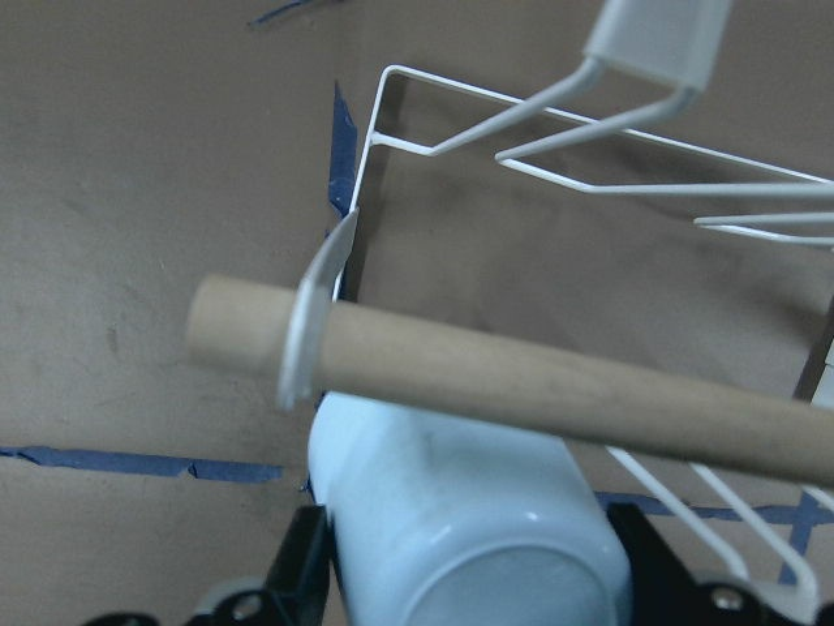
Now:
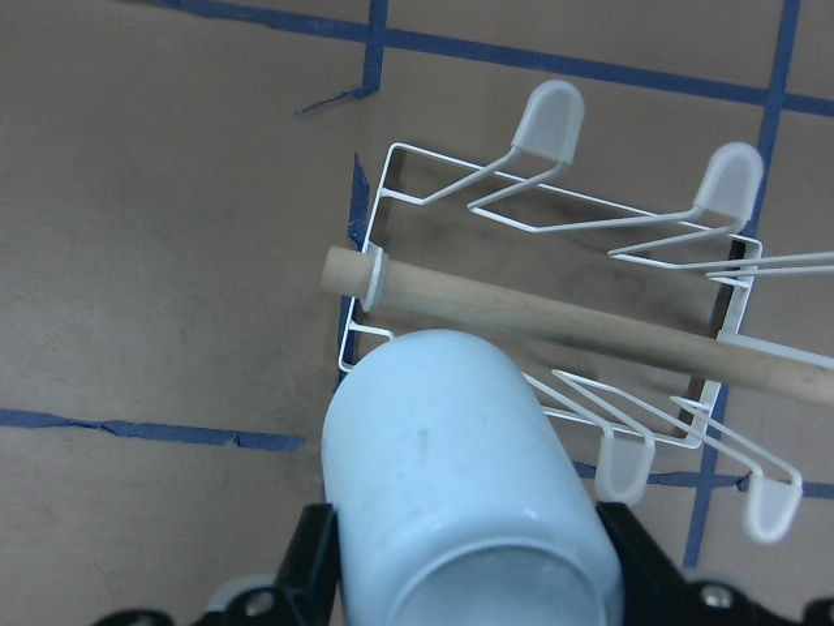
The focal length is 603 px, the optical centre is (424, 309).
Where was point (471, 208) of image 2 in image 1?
[500, 159]
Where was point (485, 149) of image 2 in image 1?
[524, 72]
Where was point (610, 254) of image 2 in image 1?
[698, 223]
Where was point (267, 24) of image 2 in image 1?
out of view
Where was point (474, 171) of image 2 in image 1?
[510, 106]
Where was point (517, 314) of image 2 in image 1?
[603, 406]
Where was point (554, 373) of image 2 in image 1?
hidden
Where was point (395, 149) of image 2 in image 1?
[391, 75]
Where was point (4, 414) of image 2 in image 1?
out of view
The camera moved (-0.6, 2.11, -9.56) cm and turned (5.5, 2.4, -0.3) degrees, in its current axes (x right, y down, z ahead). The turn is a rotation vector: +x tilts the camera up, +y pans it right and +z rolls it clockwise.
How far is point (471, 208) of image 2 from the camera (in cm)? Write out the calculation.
Same point in image 1: (500, 159)
Lens distortion: small
Corrected for the turn = (500, 159) rotated by (-5.5, -2.4, 0.3) degrees = (474, 220)
Parallax in y = 220 − 208 = 12 px
Pixels from centre = 220 − 309 = -89 px
Depth = (focal length × move down − pixels from centre × move ahead) ÷ parallax = (603 × 2.11 − (-89) × (-9.56)) ÷ 12 = (1272.33 − 850.84) ÷ 12 = 421.49 ÷ 12 = 35.1 cm
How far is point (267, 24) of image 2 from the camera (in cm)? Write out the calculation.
Same point in image 1: out of view, so can't triangulate
Estimated depth ≈ 32.8 cm
